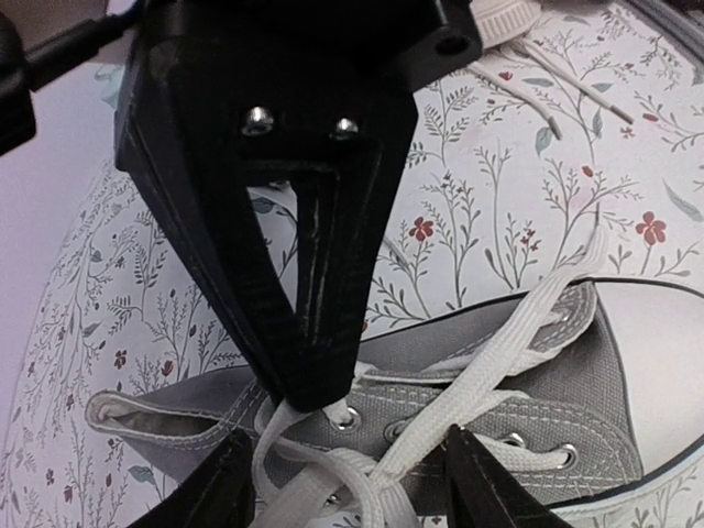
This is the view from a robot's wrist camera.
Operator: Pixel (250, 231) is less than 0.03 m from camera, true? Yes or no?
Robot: No
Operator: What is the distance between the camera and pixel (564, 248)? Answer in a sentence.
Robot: Its depth is about 0.159 m.
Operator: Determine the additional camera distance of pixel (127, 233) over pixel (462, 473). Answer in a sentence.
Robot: Pixel (127, 233) is farther by 0.256 m.
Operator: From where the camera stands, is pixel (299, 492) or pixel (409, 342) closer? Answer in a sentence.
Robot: Pretty sure it's pixel (299, 492).
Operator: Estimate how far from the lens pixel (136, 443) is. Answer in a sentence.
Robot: It's 0.133 m away.
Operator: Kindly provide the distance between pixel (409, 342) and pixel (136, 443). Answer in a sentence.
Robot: That's roughly 0.126 m.
